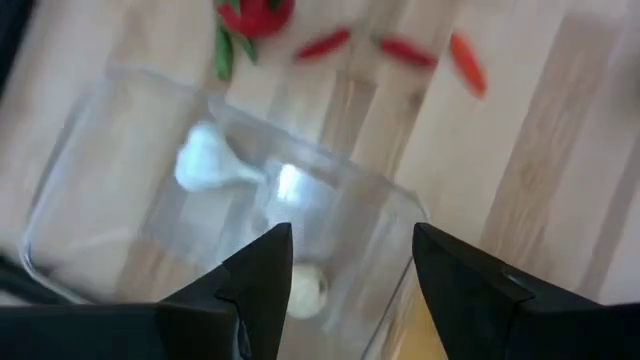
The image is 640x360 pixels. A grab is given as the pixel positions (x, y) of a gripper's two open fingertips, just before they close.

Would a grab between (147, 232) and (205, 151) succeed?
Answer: No

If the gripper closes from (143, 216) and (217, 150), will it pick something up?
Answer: No

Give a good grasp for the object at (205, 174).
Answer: [[211, 204], [228, 118]]

